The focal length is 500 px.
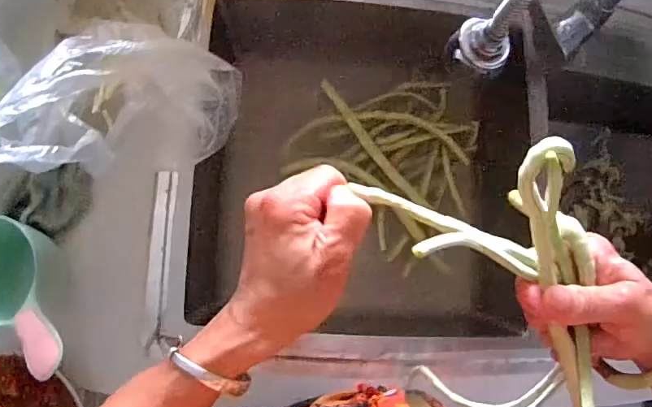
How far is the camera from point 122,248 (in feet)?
1.635

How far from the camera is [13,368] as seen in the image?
43.8cm

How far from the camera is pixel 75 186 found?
0.469 m

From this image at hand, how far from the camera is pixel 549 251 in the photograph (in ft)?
0.837

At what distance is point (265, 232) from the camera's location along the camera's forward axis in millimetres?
275

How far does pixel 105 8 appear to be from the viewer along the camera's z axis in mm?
483

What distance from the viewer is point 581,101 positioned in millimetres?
665
